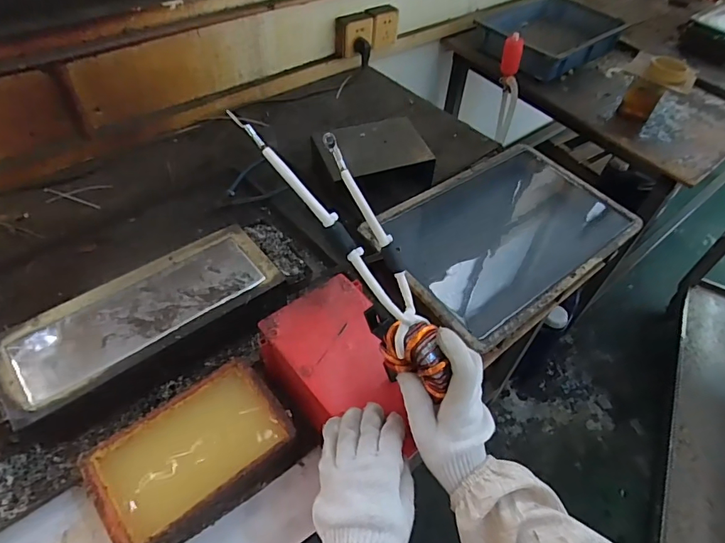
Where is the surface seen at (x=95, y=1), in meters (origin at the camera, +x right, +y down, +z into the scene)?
(-0.462, -0.469, 0.835)

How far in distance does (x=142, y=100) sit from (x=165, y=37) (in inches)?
5.16

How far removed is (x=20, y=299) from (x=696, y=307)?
77.75 inches

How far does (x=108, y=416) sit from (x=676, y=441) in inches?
55.74

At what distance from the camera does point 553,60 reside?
126.6 cm

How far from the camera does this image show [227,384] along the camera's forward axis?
23.05 inches

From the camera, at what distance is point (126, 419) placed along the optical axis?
0.611 metres

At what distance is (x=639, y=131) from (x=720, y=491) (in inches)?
40.08

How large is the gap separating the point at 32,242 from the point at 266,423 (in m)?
0.550

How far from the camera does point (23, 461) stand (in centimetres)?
58.1

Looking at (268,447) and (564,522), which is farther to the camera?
(268,447)

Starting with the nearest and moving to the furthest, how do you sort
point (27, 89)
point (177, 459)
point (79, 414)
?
point (177, 459)
point (79, 414)
point (27, 89)

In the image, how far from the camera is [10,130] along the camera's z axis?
86.9 centimetres

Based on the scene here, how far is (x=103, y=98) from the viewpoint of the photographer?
0.929m

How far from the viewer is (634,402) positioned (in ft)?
5.052

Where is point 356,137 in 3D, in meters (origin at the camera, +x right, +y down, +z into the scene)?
(-0.010, -0.267, 0.923)

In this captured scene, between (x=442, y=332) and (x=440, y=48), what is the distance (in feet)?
4.323

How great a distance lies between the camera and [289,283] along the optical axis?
667 millimetres

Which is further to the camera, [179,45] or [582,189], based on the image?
[179,45]

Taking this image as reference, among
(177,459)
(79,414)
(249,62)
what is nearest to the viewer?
(177,459)

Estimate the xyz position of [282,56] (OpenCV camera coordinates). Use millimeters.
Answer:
(-189, -515, 1117)

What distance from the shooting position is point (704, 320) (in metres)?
1.622

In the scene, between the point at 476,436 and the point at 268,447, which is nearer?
the point at 476,436
